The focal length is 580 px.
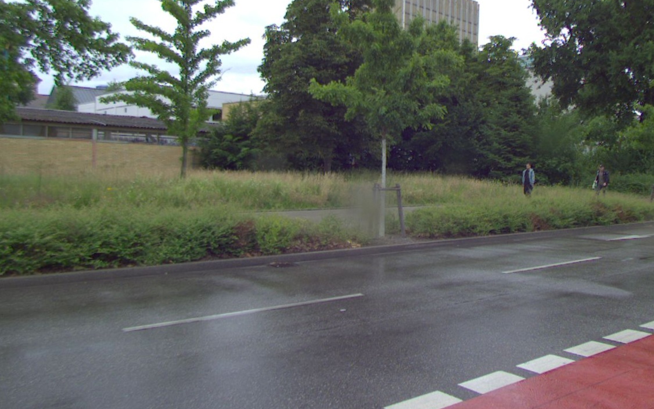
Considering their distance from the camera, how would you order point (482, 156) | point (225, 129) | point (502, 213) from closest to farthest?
point (502, 213)
point (225, 129)
point (482, 156)

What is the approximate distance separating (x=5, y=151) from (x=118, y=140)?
494 cm

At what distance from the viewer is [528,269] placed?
9.32m

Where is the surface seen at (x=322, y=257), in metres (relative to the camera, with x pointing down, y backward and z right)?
(0.94, -10.75, -0.07)

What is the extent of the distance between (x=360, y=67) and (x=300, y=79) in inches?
448

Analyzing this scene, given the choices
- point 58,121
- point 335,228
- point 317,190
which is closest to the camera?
point 335,228

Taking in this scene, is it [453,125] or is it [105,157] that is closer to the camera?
[105,157]

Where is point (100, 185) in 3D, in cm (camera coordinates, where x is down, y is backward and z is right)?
(-60, -1884, -709)

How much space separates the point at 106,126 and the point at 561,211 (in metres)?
22.4

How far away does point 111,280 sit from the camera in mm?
8623

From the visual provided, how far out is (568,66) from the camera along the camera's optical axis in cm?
3661

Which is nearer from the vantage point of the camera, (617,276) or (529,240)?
(617,276)

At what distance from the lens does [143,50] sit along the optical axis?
19.3 meters

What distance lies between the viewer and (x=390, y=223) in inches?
545

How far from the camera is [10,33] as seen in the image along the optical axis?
17520 millimetres

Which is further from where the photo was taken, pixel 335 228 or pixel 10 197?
pixel 10 197

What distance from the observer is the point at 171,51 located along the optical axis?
65.4 ft

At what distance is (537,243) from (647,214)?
8589mm

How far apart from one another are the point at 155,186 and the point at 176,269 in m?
8.00

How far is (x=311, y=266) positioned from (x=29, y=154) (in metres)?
21.7

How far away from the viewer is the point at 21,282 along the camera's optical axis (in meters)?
8.09

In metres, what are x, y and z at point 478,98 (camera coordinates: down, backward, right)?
(-7.37, -40.69, 10.96)

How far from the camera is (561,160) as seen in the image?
31673 millimetres
